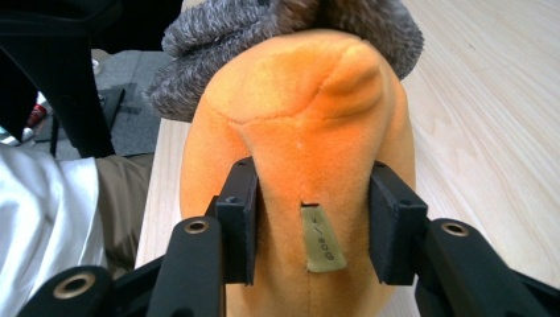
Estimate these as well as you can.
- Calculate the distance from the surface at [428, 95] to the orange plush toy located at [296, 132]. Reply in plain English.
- approx 245 millimetres
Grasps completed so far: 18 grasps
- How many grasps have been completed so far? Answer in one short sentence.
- So far, 18 grasps have been completed.
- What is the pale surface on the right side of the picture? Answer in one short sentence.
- It is a light wood-grain tabletop.
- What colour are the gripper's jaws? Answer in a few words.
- They are black.
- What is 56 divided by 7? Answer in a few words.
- It is 8.
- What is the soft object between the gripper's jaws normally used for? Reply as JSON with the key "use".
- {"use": "playing with or cuddling"}
